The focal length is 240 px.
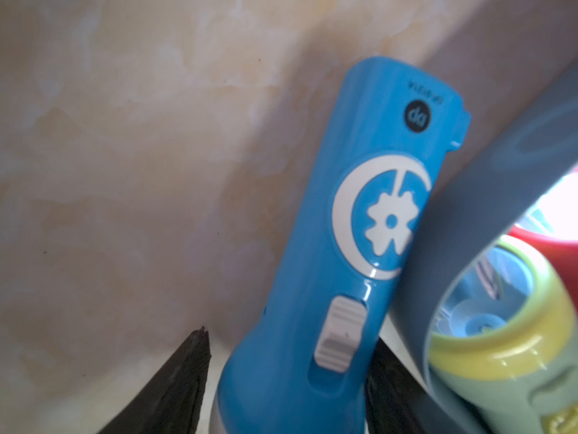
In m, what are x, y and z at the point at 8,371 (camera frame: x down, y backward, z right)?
(0.054, -0.088, -0.105)

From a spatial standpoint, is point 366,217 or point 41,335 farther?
point 41,335

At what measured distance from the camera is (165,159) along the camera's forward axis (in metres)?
0.08

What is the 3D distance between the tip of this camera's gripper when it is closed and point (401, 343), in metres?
0.06

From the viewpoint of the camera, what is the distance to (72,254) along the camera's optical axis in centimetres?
8.3

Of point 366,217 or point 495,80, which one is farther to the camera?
point 495,80

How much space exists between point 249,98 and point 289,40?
2.2 centimetres

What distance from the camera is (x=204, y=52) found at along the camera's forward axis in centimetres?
7.7

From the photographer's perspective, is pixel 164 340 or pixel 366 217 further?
pixel 164 340

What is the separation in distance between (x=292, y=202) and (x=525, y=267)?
0.07m

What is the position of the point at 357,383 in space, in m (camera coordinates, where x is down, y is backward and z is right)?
(0.045, -0.072, 0.019)

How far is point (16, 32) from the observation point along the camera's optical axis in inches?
2.71

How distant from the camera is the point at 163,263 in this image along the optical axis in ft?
0.29

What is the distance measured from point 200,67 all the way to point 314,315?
0.266ft

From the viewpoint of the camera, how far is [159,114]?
0.259 feet

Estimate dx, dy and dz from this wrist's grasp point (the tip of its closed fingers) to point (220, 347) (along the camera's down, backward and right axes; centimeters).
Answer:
(0.2, -0.2, -2.4)

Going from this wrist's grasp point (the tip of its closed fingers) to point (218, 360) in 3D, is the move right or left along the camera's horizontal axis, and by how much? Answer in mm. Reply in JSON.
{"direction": "left", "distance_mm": 25}

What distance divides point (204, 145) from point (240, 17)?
0.132 ft

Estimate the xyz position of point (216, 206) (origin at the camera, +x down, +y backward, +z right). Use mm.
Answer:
(-4, -87, -27)

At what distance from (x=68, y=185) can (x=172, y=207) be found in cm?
3.5

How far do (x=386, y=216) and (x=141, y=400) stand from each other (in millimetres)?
79

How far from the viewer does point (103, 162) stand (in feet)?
0.26

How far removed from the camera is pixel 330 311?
6.8 centimetres

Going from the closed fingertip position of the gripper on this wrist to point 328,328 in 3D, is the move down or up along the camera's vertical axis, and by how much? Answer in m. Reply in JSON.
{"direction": "up", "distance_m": 0.019}

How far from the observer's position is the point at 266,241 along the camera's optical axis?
9.3 cm
